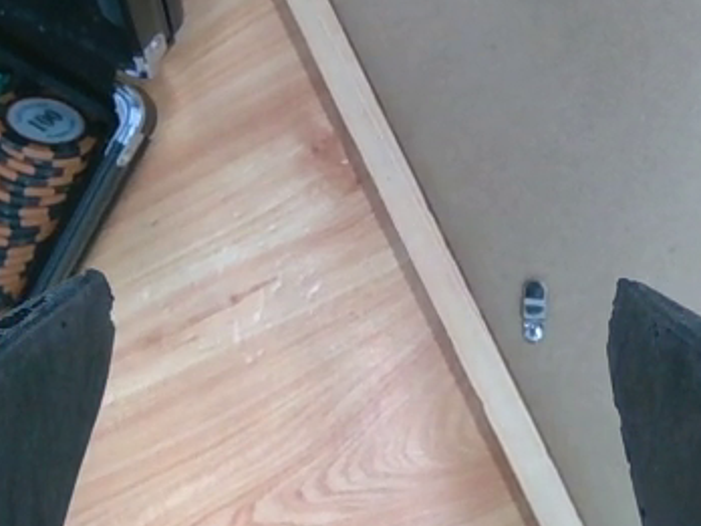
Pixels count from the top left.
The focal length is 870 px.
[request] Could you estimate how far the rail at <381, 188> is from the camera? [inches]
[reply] Approx. 13.3 in
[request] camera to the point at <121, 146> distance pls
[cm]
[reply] Approx. 31.5 cm
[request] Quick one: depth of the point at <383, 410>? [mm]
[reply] Approx. 346 mm
